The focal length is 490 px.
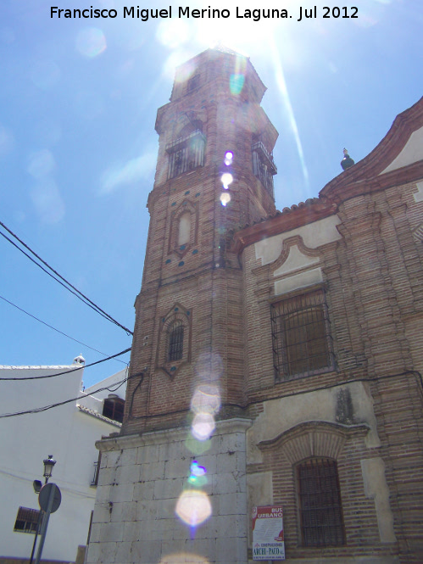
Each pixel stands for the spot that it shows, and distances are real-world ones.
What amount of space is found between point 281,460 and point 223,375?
2.27 metres

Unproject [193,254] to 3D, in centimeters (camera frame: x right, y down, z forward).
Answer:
(-49, -76, 1327)

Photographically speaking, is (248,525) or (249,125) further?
(249,125)

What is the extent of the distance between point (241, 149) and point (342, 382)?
29.4ft

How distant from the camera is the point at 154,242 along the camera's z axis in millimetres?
14537

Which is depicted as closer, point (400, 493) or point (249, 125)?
point (400, 493)

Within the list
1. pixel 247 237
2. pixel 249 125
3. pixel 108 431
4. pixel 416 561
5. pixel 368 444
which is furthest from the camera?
pixel 108 431

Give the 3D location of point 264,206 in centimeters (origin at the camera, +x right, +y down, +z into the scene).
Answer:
(167, -240, 1547)

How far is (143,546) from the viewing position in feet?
31.2

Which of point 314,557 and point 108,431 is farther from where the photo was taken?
point 108,431

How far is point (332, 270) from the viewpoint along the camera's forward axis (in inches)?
415

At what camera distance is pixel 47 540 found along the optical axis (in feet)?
56.0

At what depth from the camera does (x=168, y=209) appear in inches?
589

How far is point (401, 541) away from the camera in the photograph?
23.8ft

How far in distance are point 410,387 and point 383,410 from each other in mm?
600

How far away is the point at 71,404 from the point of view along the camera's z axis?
65.5ft

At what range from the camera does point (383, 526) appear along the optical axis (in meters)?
7.55

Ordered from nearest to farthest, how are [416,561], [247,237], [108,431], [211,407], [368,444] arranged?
[416,561], [368,444], [211,407], [247,237], [108,431]

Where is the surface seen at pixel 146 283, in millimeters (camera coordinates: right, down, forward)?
(-1843, 47, 13725)

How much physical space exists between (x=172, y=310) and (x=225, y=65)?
1016 centimetres

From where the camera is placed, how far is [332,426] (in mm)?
8705

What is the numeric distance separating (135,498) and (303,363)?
4.48m

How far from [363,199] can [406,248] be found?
161cm
